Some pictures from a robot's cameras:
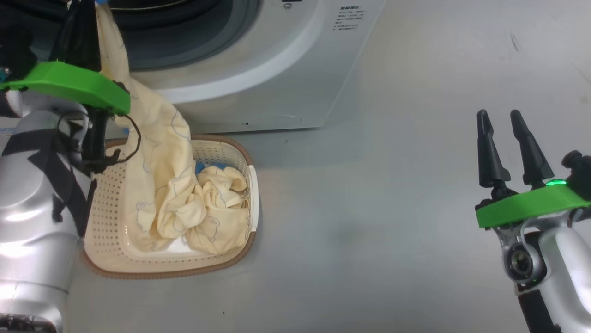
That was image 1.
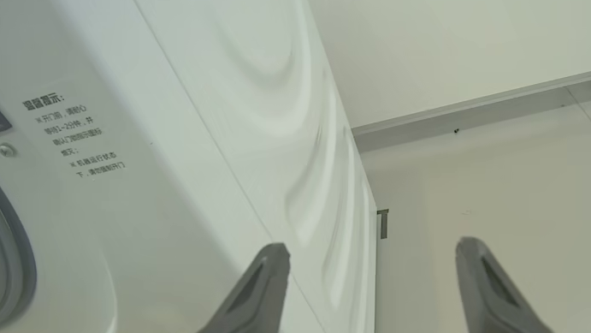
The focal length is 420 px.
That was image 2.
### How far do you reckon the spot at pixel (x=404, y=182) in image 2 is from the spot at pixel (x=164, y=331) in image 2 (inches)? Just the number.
23.5

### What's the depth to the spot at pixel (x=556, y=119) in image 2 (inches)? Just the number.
31.7

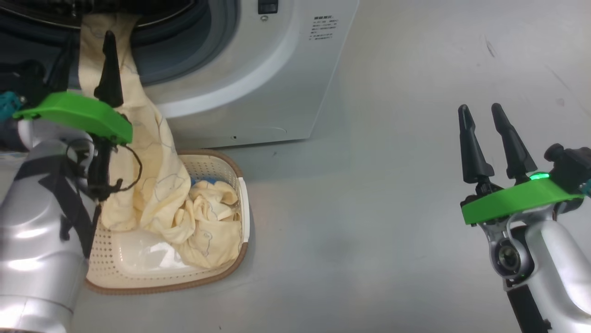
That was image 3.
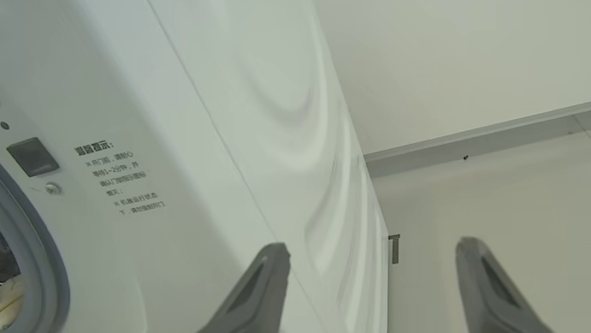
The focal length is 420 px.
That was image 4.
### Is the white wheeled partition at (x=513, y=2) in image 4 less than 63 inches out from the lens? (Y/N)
Y.

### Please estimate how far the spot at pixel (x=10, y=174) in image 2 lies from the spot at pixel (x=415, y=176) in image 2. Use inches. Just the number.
26.8

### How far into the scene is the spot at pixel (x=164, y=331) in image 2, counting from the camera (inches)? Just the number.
13.0

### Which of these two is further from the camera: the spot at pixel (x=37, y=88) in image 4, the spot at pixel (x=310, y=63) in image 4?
spot at pixel (x=310, y=63) in image 4

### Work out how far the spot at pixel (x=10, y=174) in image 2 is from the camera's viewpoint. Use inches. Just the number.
11.2

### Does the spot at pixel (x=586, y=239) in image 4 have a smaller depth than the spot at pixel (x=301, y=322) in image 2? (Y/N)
N.

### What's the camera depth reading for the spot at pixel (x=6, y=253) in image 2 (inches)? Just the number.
13.0

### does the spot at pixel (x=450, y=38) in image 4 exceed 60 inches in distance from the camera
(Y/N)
N.

